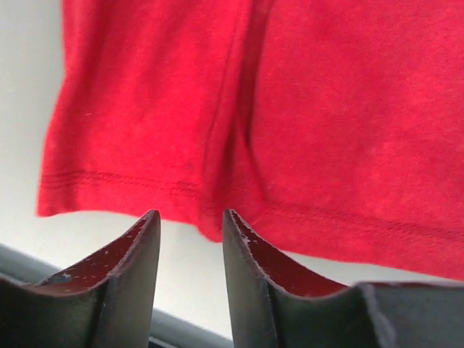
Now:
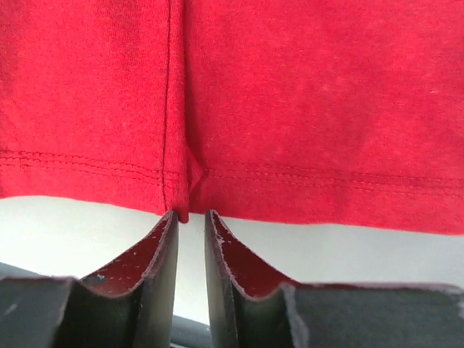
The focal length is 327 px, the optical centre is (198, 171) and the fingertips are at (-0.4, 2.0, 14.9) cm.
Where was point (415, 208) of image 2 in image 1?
[446, 257]
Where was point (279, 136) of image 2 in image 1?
[331, 185]
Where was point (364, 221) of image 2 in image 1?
[399, 264]
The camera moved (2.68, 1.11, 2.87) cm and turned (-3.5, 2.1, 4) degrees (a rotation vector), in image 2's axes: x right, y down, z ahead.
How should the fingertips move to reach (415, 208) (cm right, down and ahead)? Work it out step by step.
Same point in image 1: (446, 257)
Lens distortion: small
Without the rotation = (446, 257) rotated by (3.5, -2.1, -4) degrees = (429, 218)
Parallax in x = 429 − 415 = 14 px
Pixels from centre = 429 − 198 = 231 px
Depth = (focal length × move right − pixels from centre × move ahead) ÷ parallax = (327 × 2.68 − 231 × 2.87) ÷ 14 = (876.36 − 662.97) ÷ 14 = 213.39 ÷ 14 = 15.2 cm
Right of the camera = (x − centre x) × depth ÷ focal length = (415 − 198) × 15.2 ÷ 327 = 10.1 cm
Down from the camera = (y − centre y) × depth ÷ focal length = (208 − 171) × 15.2 ÷ 327 = 1.7 cm
From the fingertips = (right, down, depth) − fingertips = (10.1, 1.7, 15.2) − (-0.4, 2.0, 14.9) = (10.5, -0.3, 0.3) cm
Between the fingers? no
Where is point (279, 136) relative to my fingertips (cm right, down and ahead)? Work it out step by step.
Same point in image 1: (331, 185)
Lens distortion: small
Without the rotation = (331, 185) rotated by (3.5, -2.1, -4) degrees = (317, 156)
Parallax in x = 317 − 279 = 38 px
Pixels from centre = 317 − 198 = 119 px
Depth = (focal length × move right − pixels from centre × move ahead) ÷ parallax = (327 × 2.68 − 119 × 2.87) ÷ 38 = (876.36 − 341.53) ÷ 38 = 534.83 ÷ 38 = 14.1 cm
Right of the camera = (x − centre x) × depth ÷ focal length = (279 − 198) × 14.1 ÷ 327 = 3.5 cm
Down from the camera = (y − centre y) × depth ÷ focal length = (136 − 171) × 14.1 ÷ 327 = -1.5 cm
From the fingertips = (right, down, depth) − fingertips = (3.5, -1.5, 14.1) − (-0.4, 2.0, 14.9) = (3.9, -3.5, -0.8) cm
Between the fingers? no
